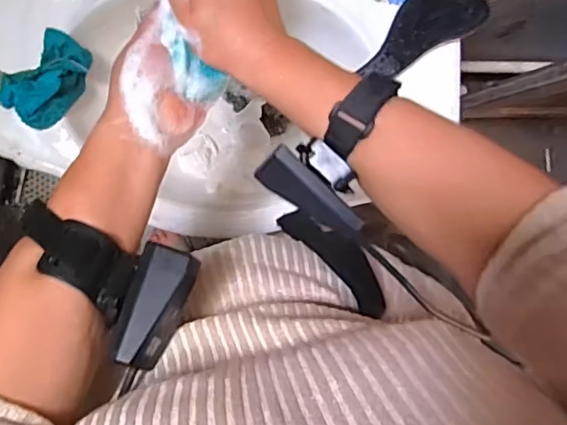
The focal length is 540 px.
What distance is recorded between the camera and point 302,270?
16.88 inches

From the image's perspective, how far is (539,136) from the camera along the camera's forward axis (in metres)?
1.416

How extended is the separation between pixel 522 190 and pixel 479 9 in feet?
1.369

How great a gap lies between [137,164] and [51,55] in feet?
1.160

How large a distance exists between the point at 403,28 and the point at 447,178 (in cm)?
38.7

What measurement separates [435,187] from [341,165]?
54mm

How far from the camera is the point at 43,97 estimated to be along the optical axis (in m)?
0.578

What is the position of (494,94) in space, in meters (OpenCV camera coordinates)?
(0.388, -0.232, 1.069)

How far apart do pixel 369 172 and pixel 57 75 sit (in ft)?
1.389

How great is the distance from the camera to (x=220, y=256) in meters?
0.433

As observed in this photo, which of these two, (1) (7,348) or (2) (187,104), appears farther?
(2) (187,104)

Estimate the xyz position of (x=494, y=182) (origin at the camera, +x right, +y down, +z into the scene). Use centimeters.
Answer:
(11.0, -2.0, 31.4)

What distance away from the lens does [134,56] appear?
35.0 centimetres

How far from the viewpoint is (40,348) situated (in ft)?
0.941

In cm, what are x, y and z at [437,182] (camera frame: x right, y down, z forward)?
(8.4, -2.0, 32.6)

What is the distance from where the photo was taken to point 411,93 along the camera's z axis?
2.309 feet

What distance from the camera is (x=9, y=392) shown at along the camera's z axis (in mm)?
274

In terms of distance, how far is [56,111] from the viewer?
1.994 ft

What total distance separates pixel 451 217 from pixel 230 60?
173 millimetres
